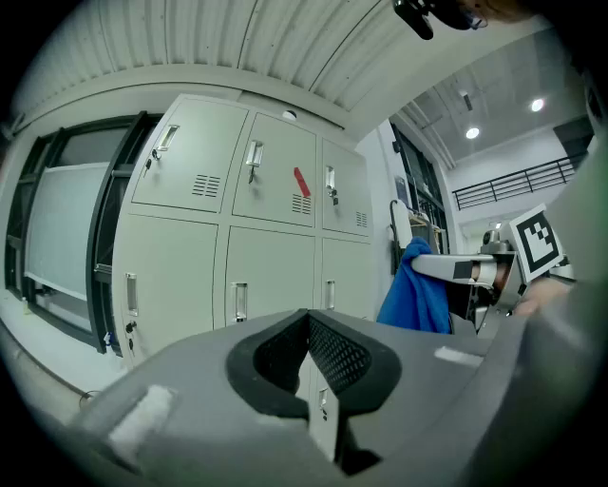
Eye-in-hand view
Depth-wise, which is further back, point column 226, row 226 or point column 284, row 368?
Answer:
point column 226, row 226
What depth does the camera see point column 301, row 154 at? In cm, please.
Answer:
47.7
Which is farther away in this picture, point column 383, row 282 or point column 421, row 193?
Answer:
point column 421, row 193
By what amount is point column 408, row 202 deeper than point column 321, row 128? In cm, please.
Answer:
66.5
